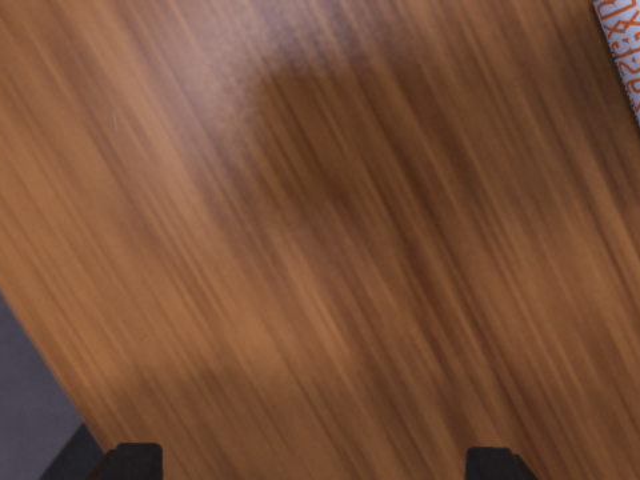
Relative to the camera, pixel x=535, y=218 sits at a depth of 6.0 inches.
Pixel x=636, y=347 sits 6.2 inches from the camera.
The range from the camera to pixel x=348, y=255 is 6.1 inches.
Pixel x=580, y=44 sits 5.7 inches from the camera.
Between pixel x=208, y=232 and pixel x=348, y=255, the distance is 1.3 inches.
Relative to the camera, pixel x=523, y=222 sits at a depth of 6.0 inches.
